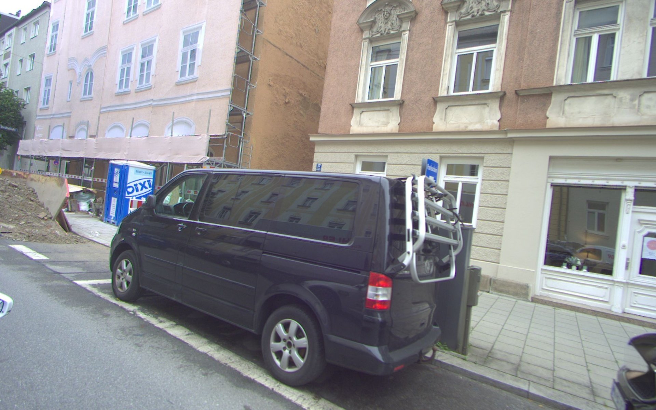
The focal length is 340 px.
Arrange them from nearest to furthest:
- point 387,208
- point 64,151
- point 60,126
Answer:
point 387,208, point 64,151, point 60,126

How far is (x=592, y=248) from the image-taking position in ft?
36.6

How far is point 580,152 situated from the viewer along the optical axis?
7.36 metres

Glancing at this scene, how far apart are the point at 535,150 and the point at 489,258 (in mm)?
2651

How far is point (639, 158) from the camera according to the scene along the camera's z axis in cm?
693

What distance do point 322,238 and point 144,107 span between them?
15398 millimetres

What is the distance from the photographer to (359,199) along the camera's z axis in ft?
9.38

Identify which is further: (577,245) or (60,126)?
(60,126)

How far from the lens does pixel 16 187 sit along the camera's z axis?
10.4 meters

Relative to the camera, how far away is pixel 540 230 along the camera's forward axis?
7680 mm

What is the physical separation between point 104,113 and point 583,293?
2084 centimetres

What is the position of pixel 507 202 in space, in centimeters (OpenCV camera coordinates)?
(426, -27, 809)

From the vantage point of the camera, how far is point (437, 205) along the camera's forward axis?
10.7ft

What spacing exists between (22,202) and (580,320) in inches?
553

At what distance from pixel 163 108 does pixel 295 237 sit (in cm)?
1390

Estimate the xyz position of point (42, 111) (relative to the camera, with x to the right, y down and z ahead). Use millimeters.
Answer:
(-18974, -6552, 22264)

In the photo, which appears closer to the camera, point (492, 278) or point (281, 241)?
point (281, 241)

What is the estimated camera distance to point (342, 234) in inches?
113

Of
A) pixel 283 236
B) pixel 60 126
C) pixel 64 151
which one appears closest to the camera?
pixel 283 236

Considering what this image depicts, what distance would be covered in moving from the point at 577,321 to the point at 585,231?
22.4ft

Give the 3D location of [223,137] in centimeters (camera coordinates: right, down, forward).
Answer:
(-445, -309, 1412)

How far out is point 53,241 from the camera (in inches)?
315

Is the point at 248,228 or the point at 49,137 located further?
the point at 49,137
